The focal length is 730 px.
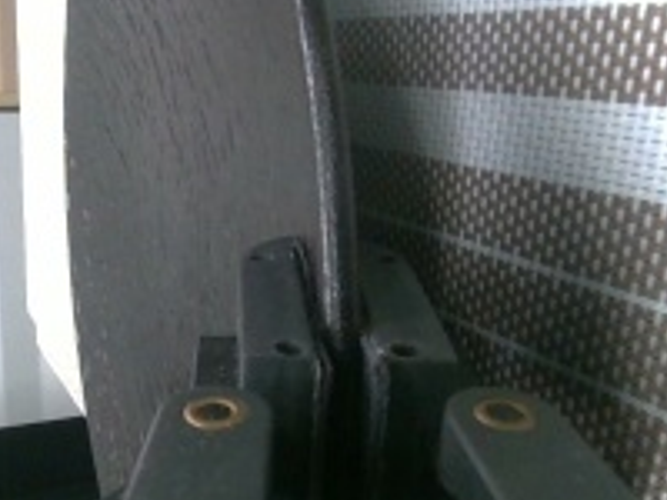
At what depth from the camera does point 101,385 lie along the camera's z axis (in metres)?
0.245

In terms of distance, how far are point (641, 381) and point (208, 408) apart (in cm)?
5.6

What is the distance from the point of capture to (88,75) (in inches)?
8.81

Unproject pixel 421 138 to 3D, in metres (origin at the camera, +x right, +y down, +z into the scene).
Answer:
(0.014, -0.019, 0.124)

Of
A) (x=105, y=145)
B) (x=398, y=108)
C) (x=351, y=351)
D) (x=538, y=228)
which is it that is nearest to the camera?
(x=351, y=351)

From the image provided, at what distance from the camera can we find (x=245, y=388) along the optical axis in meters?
0.079

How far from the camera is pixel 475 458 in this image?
6.7 cm

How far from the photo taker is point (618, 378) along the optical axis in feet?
0.321

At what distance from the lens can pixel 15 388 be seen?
1408mm

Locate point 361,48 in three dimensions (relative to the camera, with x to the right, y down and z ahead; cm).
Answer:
(0.5, -3.6, 13.0)

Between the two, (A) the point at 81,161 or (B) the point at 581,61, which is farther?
(A) the point at 81,161

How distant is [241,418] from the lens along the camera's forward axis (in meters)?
0.071

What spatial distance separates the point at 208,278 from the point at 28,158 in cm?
26.2

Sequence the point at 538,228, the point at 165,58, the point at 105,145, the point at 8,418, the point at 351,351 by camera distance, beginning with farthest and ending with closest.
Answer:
the point at 8,418 → the point at 105,145 → the point at 165,58 → the point at 538,228 → the point at 351,351

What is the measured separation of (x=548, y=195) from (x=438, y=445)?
0.042 meters

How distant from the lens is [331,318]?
0.282 ft

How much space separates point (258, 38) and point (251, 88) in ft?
0.034

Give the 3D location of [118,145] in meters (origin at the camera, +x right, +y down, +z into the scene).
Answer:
(-0.066, -0.032, 0.215)

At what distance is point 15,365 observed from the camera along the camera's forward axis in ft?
4.583

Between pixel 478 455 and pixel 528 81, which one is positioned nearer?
pixel 478 455

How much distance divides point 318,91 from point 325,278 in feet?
0.072

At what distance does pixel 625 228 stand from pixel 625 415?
24 millimetres
